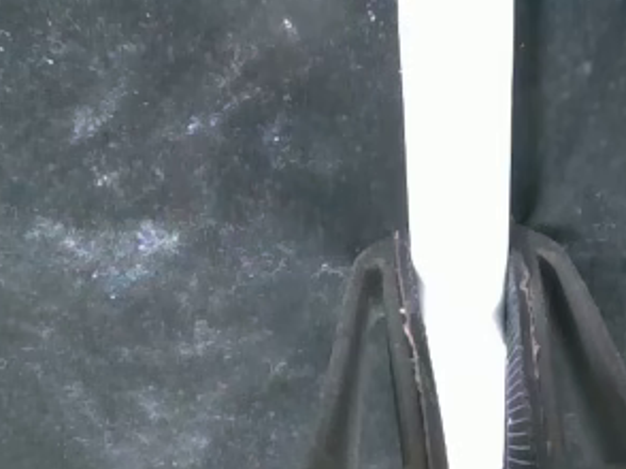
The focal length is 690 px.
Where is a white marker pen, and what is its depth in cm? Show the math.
Location: (454, 71)
Endpoints: (412, 243), (507, 243)
Apparent span = 507 - 412 = 95 px
True span: about 1.4 cm
Distance = focal length * true span / apparent span = 690 * 1.4 / 95 = 10.2 cm
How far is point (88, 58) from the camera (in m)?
0.10
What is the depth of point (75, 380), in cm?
13.0
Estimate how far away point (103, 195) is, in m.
0.11
